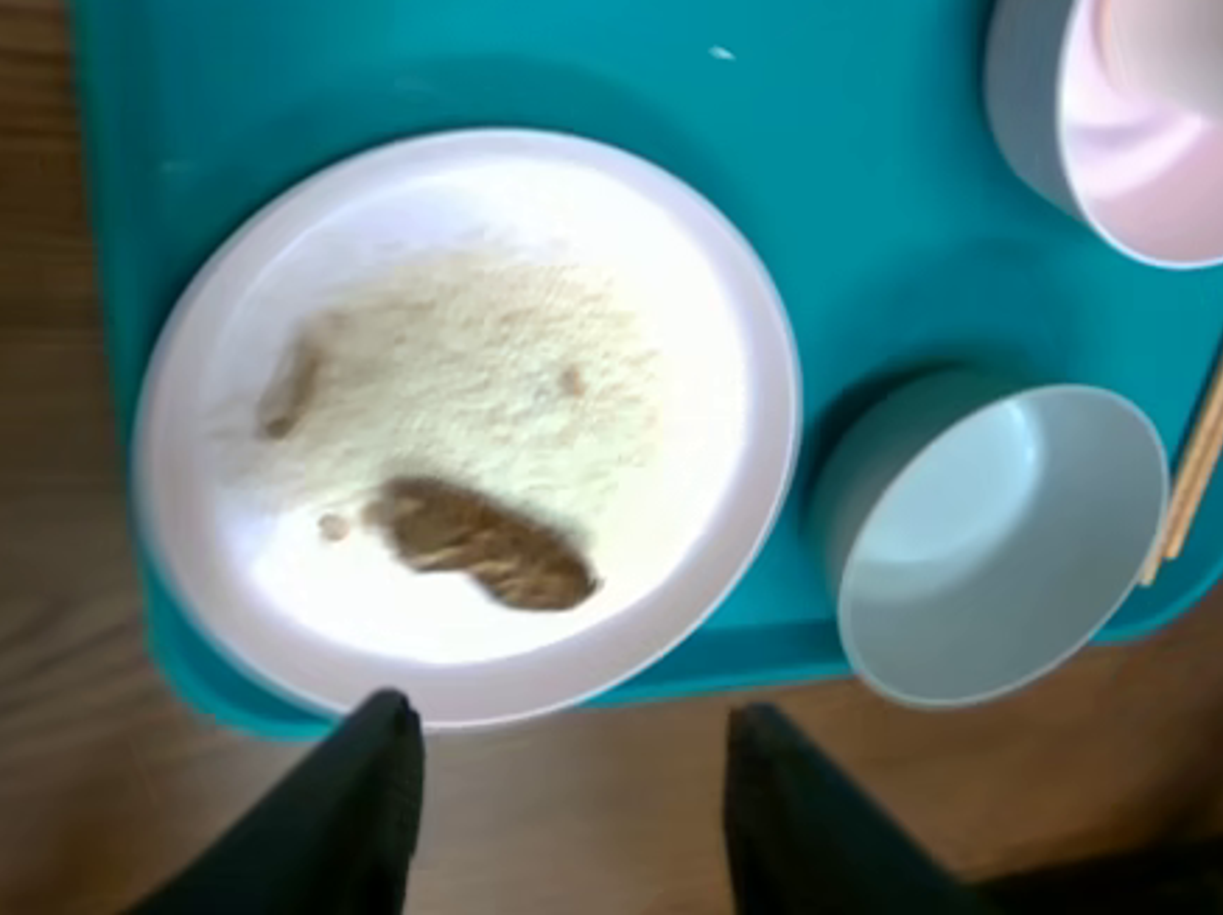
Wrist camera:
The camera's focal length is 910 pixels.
Suppose the image is cut down the middle and the two halves trade places. Would the white bowl @ <986, 519> then sit in the right-hand half?
no
Would tapping the white bowl @ <986, 519> from the right move it closer to the middle of the image?
yes
